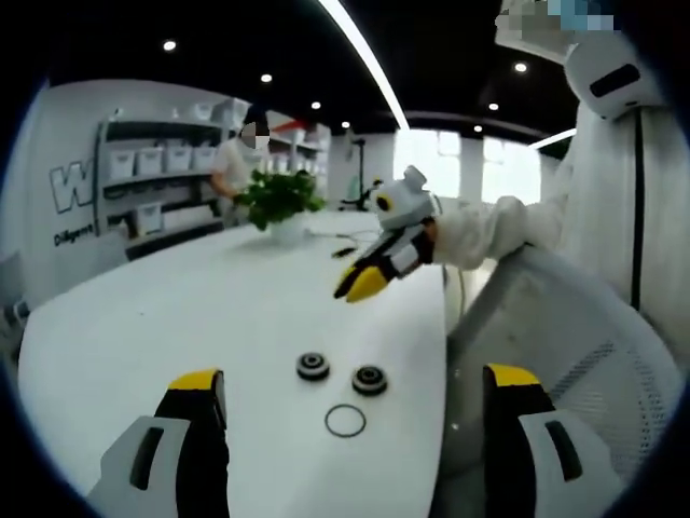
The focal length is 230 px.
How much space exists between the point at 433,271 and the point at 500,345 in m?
0.40

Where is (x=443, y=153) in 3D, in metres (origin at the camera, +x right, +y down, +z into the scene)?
(2.128, -2.543, 4.493)

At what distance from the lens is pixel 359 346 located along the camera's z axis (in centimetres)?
33.0

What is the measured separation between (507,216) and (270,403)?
15.12 inches

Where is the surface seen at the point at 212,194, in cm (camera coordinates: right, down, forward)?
(-177.1, -90.9, 248.2)

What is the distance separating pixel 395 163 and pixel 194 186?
4206 millimetres

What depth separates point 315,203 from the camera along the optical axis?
2.810 feet

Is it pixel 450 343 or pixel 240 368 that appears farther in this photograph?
pixel 450 343

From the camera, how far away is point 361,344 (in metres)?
0.34

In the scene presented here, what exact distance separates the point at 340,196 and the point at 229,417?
17.514 feet

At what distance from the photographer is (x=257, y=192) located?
0.79 m

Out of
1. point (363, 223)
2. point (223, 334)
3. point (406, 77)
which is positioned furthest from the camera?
point (406, 77)

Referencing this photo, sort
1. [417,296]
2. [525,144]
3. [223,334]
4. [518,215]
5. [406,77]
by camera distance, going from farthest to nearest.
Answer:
[525,144]
[406,77]
[417,296]
[223,334]
[518,215]

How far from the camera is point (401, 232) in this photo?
30.6 cm

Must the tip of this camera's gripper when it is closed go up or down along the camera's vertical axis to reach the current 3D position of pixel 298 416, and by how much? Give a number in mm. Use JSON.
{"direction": "down", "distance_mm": 106}

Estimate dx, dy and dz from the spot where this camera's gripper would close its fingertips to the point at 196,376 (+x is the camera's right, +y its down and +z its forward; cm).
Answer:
(-7.3, -0.8, -3.7)

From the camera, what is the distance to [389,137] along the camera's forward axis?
4.80 metres

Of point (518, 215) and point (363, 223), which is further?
point (363, 223)

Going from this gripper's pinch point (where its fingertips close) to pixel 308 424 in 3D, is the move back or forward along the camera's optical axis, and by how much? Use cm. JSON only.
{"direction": "forward", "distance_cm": 8.3}

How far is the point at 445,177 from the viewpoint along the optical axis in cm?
463.6

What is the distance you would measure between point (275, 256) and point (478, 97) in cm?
446.0

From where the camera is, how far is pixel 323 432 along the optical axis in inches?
7.50

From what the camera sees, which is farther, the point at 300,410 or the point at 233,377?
the point at 233,377

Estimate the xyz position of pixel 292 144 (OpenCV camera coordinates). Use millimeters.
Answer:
(-917, -1930, 3218)

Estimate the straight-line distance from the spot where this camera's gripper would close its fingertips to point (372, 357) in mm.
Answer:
207

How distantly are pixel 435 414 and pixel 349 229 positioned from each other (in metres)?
1.08

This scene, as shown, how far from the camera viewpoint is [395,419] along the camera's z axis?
20.7 centimetres
